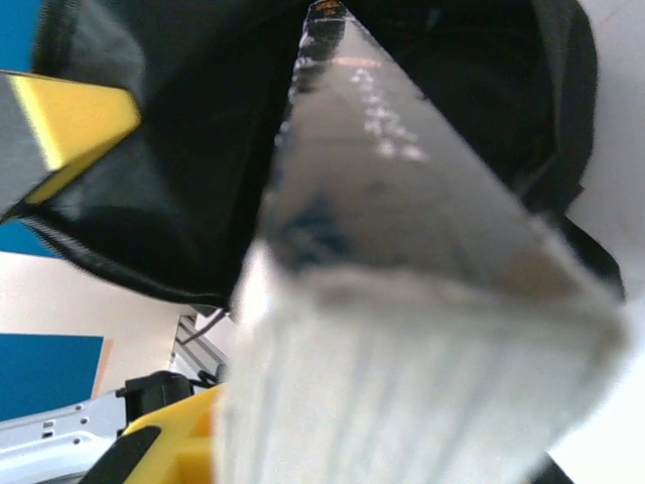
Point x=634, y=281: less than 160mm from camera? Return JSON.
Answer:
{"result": false}
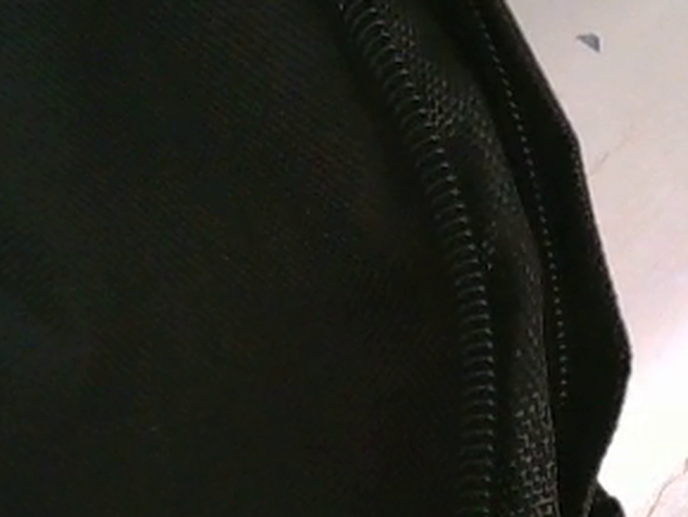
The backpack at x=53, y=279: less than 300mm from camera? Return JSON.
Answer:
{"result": true}
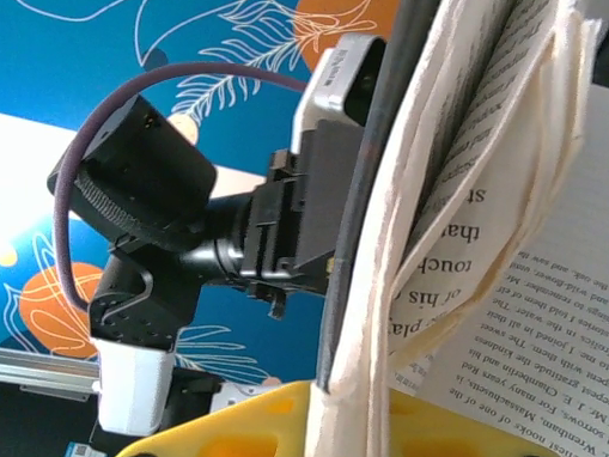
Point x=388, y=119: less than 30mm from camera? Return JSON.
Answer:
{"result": false}
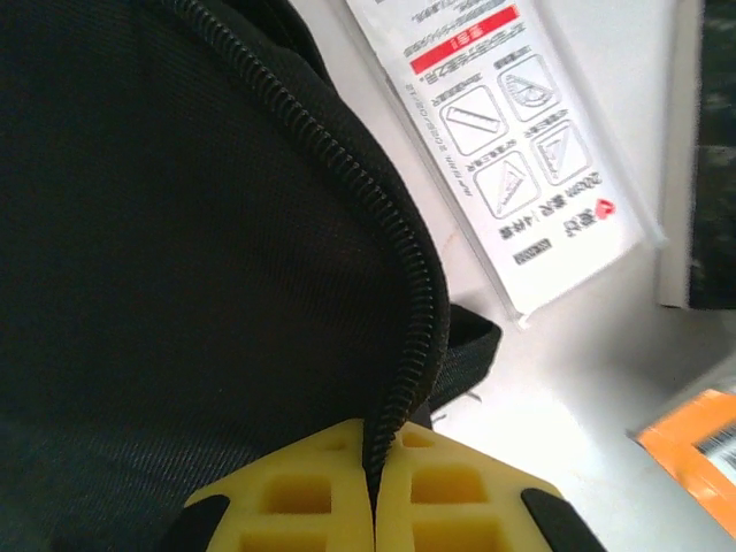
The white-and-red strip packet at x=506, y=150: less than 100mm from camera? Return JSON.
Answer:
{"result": false}
